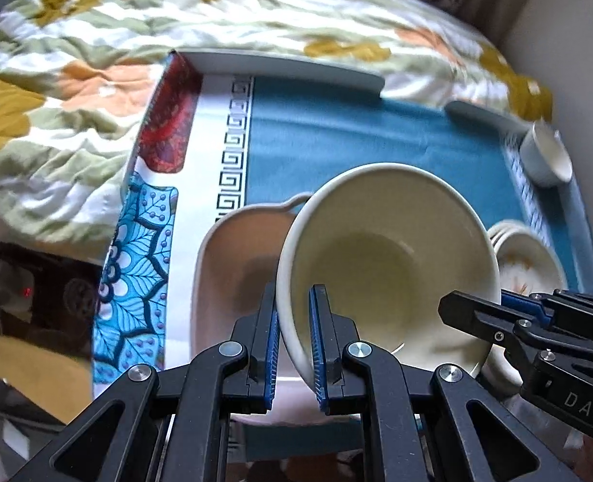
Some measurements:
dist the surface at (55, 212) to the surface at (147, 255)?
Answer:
33.1cm
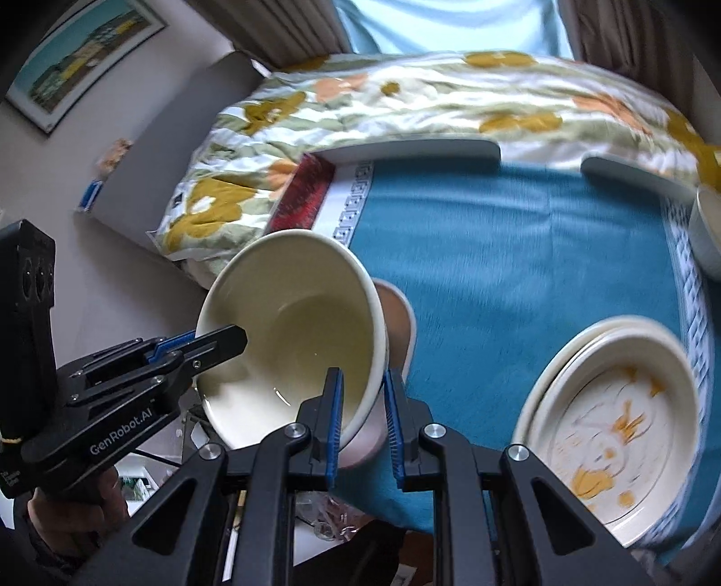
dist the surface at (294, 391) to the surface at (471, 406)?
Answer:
13.3cm
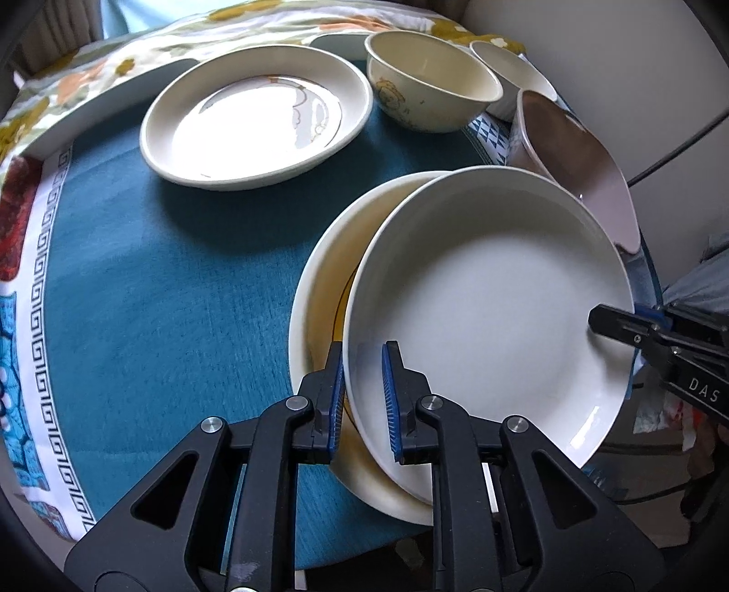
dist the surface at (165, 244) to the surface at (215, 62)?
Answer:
18.0cm
